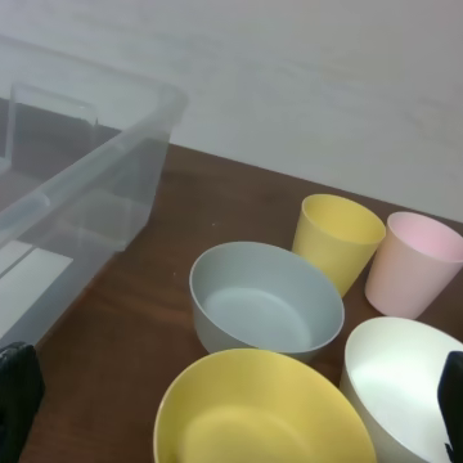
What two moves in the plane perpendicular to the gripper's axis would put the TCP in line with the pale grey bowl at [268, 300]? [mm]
28 millimeters right, 138 millimeters down
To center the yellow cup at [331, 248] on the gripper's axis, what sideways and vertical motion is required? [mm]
78 millimeters right, 85 millimeters down
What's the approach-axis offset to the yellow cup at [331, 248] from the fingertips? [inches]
about 9.2 inches
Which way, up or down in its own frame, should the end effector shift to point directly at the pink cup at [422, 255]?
down
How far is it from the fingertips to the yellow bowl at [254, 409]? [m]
about 0.194 meters
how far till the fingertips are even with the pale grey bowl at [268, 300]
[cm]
about 23.8 centimeters
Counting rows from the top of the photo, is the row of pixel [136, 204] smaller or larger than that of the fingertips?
smaller
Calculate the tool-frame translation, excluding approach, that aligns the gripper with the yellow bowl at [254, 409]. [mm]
12 millimeters right, 147 millimeters down
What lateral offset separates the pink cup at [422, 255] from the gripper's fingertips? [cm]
15.3 centimeters right
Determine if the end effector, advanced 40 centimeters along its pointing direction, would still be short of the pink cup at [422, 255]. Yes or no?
no
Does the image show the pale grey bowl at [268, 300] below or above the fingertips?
above
